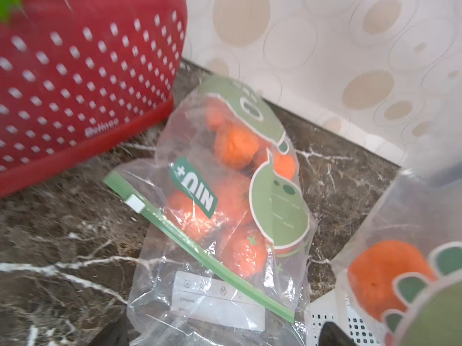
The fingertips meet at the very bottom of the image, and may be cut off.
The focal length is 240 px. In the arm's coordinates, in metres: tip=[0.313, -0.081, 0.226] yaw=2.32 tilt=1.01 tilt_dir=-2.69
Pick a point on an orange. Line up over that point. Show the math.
Orange: at (235, 146)
Going straight down, the gripper lands at: (137, 332)
Offset right in the picture ≈ 0.073 m
Offset up in the picture ≈ 0.189 m
Picture right, in the arm's axes = (cos(yaw), sin(yaw)) = (cos(2.32), sin(2.32)) = (-0.681, 0.732)
Picture up, in the arm's axes = (-sin(yaw), cos(yaw)) = (-0.732, -0.681)
Move = offset right × picture right + offset up × picture up = 0.073 × (-0.681, 0.732) + 0.189 × (-0.732, -0.681) = (-0.188, -0.075) m
Target = tip + move = (0.313, -0.081) + (-0.188, -0.075) = (0.125, -0.156) m
Length of the move = √((-0.188)² + (-0.075)²) = 0.202 m
Already lined up (within 0.02 m)? 0.202 ≥ 0.02, so no
